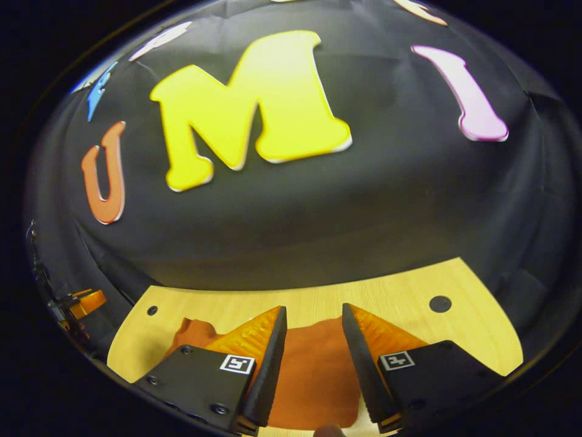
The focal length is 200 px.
> Let me check the distance from the surface at (305,312) to the surface at (426,206).
a: 0.212 metres
b: 0.380 metres
b
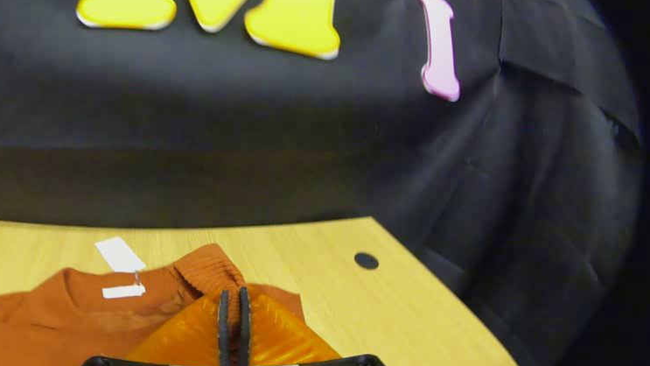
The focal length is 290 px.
> Let me check the distance from the surface at (291,172) to the surface at (181,73).
a: 0.169 metres
b: 0.250 metres
b
